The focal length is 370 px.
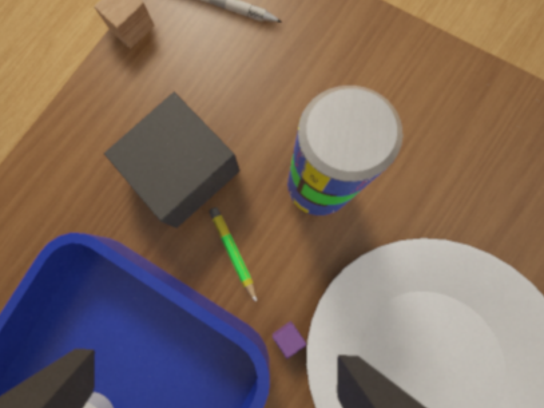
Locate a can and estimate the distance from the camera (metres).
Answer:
(341, 147), 0.196 metres

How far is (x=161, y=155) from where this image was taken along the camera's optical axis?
0.280 m

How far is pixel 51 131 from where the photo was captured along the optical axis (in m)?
0.336

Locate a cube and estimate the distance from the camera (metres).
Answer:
(124, 15), 0.319 metres

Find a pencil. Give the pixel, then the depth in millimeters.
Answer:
(233,250), 311 millimeters

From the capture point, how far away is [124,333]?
0.304 metres

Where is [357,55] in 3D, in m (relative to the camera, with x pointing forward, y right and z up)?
(0.351, 0.075, 0.137)

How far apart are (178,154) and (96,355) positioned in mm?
183

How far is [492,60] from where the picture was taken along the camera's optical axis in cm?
35.1

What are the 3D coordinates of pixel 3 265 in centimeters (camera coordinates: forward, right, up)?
(31.4, -24.9, -5.6)

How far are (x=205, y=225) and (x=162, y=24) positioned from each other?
0.682ft

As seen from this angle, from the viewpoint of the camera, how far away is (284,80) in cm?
34.6

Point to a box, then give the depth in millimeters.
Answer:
(173, 161), 279 millimeters

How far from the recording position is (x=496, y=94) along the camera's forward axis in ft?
1.133

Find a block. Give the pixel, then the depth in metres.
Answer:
[289,340], 0.291 metres

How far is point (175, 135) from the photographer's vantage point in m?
0.283

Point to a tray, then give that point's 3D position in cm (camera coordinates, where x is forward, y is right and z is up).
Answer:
[138, 371], at (29.9, -11.2, -13.7)

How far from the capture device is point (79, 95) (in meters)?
0.343
